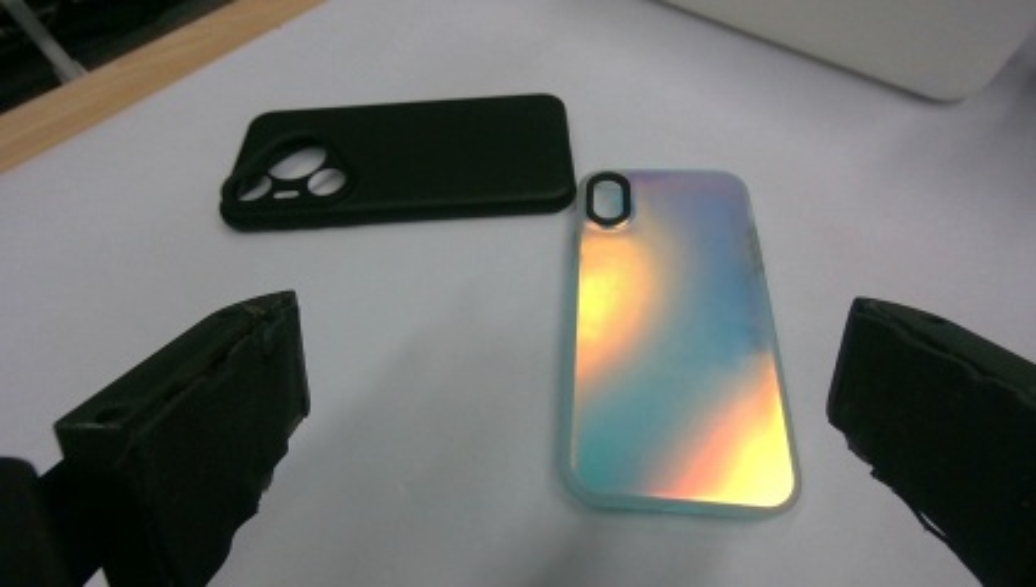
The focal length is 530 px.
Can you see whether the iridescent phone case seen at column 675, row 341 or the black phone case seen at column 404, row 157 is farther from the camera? the black phone case
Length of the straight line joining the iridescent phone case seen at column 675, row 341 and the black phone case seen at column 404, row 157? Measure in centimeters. approximately 15.0 centimeters
